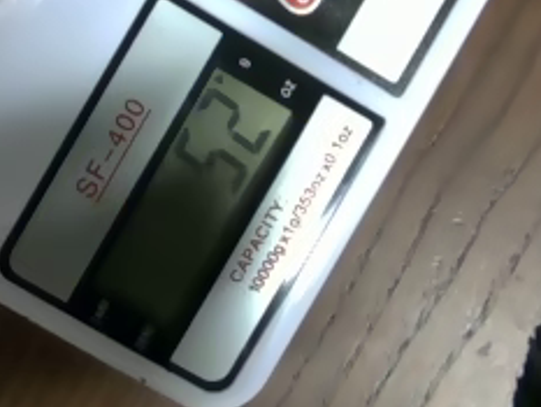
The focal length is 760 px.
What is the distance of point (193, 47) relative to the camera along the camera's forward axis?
0.153m

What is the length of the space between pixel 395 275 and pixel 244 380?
0.142ft

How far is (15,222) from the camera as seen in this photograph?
0.152 m

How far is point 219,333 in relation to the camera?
0.162m

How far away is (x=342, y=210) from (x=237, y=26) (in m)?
0.044

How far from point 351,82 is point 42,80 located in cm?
6.4

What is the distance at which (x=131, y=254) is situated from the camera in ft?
0.514

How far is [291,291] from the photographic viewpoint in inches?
6.45

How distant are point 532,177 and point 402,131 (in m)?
0.038

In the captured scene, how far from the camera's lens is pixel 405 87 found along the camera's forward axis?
16.3 cm

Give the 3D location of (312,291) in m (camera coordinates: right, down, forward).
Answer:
(0.008, 0.018, 0.165)

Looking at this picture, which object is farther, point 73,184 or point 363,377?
point 363,377

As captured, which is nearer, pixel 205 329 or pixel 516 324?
pixel 205 329

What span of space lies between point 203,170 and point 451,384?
7.7 centimetres

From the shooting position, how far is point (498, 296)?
18.3cm

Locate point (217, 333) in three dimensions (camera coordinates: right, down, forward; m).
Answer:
(-0.012, 0.027, 0.162)

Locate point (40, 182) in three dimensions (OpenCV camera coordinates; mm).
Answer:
(-47, -4, 151)

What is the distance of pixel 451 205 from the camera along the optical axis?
0.181m

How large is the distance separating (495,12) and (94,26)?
0.093m

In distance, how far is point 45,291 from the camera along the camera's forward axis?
0.505 ft

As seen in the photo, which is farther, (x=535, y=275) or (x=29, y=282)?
(x=535, y=275)
